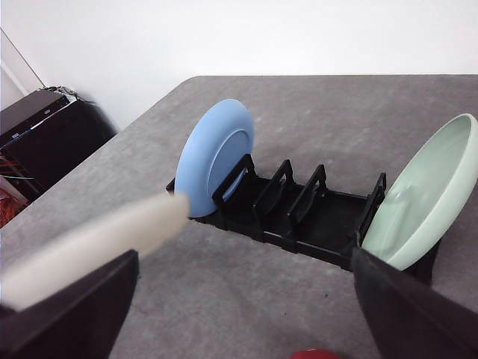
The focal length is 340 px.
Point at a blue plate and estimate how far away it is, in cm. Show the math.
Location: (221, 137)
Opposite edges: (188, 196), (243, 106)
Size in the image = sqrt((243 - 188)**2 + (196 - 106)**2) = 105 px
Real size ~ 15.9 cm
Depth = focal length * real size / size in the image = 340 * 15.9 / 105 = 51.5 cm
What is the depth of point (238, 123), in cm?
50.4
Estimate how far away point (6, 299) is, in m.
0.285
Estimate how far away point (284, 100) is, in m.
0.805
